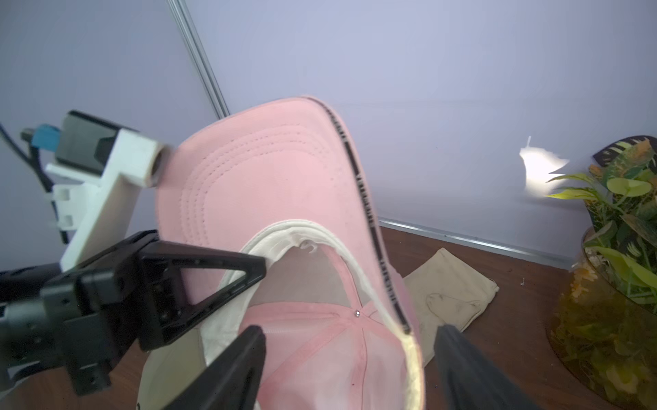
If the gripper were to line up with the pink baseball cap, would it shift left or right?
left

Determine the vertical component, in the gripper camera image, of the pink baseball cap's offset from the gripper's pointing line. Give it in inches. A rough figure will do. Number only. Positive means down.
-1

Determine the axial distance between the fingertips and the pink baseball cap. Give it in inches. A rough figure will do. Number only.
4

